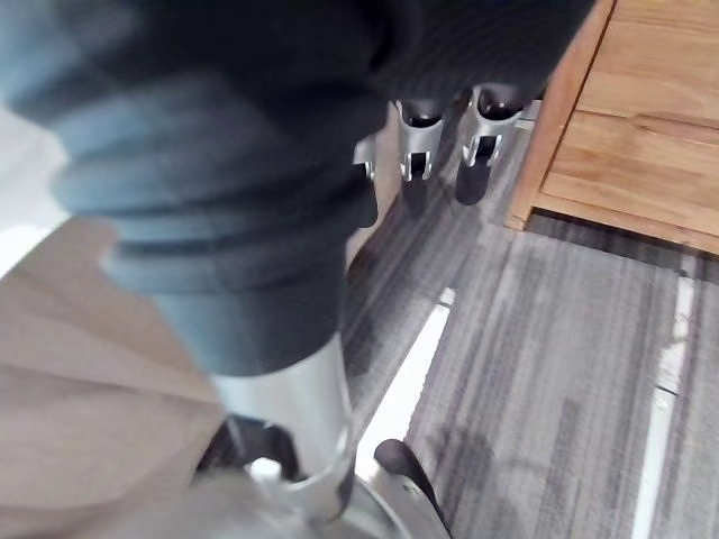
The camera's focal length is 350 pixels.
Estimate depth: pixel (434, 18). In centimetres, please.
Roughly 7cm.
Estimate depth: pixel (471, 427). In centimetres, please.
Roughly 65cm.
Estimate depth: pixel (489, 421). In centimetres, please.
Roughly 65cm.
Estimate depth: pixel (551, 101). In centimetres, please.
Roughly 59cm.
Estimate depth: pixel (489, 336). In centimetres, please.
Roughly 74cm.
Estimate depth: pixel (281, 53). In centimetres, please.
Roughly 6cm.
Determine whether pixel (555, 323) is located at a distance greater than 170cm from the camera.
No.
